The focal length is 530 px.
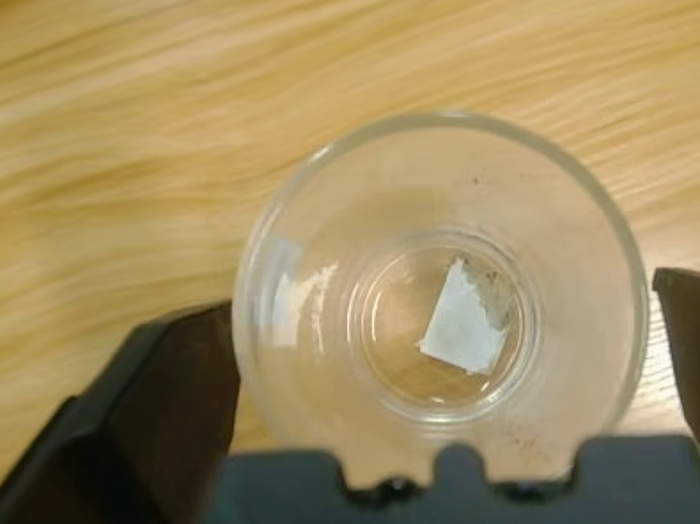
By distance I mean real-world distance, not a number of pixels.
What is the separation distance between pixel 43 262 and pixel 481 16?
0.549ft

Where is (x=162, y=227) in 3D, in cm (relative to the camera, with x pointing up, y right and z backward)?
(1.1, -6.1, -19.1)

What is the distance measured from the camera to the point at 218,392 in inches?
4.19

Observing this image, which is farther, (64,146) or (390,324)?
(64,146)

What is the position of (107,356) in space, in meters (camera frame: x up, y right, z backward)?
(-0.032, -0.080, -0.189)

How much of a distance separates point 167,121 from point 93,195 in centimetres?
3.5

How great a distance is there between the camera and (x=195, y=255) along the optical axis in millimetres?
188

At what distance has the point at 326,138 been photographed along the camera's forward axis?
0.19 meters

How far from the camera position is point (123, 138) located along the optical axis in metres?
0.20

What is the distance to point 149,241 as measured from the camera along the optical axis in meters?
0.19

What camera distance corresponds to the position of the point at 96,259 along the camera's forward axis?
0.19 meters

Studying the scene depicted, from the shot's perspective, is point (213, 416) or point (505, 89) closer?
point (213, 416)

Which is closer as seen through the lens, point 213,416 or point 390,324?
point 213,416

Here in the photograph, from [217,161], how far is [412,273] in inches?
2.93

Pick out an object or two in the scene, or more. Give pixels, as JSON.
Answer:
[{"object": "small clear drinking glass", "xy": [442, 298]}]

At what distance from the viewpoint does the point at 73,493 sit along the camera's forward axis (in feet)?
0.24

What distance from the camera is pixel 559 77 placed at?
6.91 inches
